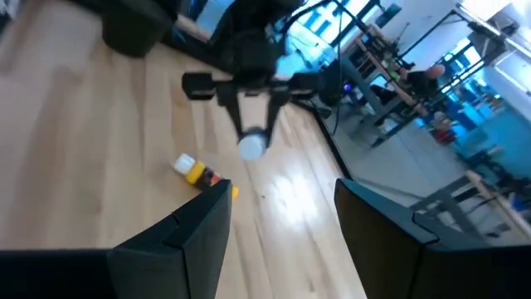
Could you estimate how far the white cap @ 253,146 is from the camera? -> 0.367 meters
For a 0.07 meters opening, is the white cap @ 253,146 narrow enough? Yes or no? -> yes
